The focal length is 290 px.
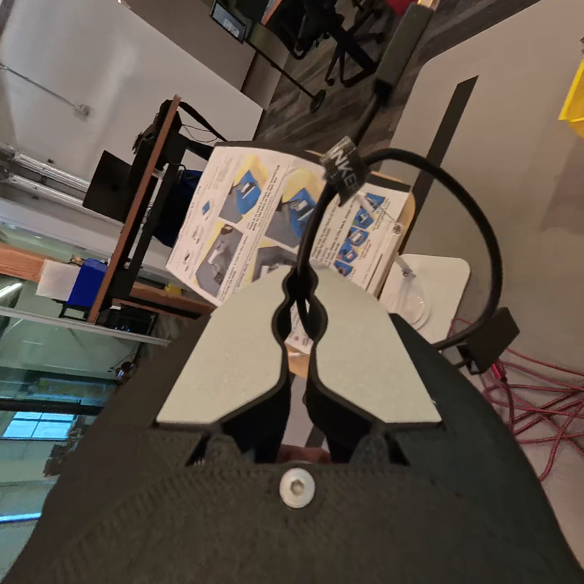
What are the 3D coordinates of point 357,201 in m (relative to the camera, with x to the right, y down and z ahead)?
(0.102, -0.142, 0.446)

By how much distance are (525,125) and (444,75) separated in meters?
0.307

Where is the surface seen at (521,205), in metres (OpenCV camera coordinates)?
(0.368, -0.139, 0.448)

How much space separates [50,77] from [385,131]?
399.3cm

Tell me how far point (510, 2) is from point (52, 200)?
15.132 ft

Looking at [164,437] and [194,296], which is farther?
[194,296]

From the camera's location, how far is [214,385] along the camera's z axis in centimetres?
7.2

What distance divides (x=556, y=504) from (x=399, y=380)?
0.437 meters

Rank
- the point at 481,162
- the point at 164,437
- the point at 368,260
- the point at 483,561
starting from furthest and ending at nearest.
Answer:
the point at 481,162 > the point at 368,260 > the point at 164,437 > the point at 483,561

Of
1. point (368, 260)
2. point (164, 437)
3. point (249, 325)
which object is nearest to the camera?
point (164, 437)

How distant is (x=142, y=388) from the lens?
0.235ft

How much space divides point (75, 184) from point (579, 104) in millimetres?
4537

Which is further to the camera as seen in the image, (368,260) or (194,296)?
(194,296)

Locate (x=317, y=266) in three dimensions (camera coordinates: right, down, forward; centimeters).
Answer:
(1.1, -1.1, 12.1)

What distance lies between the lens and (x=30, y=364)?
190.18 inches

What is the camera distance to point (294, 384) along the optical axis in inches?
31.06

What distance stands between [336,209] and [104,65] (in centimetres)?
474.5

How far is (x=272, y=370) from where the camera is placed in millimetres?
75

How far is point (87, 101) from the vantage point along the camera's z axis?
3.583 metres

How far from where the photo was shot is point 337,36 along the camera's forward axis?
2.096m

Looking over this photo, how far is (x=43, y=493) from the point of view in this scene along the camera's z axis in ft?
16.204

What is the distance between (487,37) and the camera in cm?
60.0

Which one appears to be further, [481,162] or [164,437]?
[481,162]
